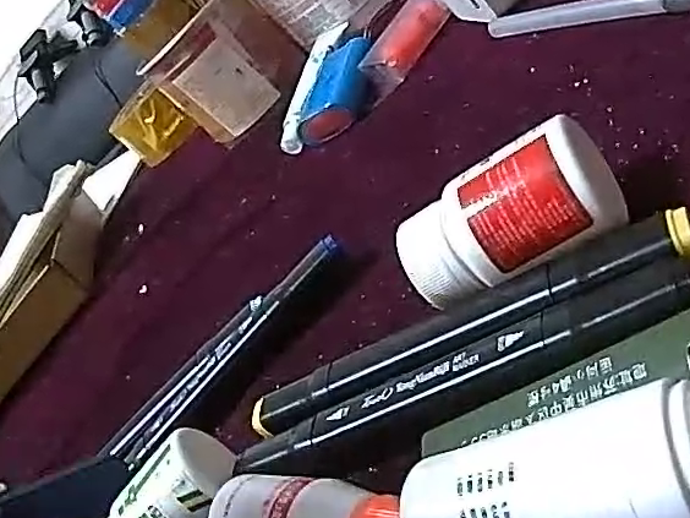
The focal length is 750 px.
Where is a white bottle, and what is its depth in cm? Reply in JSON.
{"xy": [527, 202], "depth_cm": 18.0}
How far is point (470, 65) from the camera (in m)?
0.315
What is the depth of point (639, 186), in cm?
20.0
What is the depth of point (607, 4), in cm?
25.6
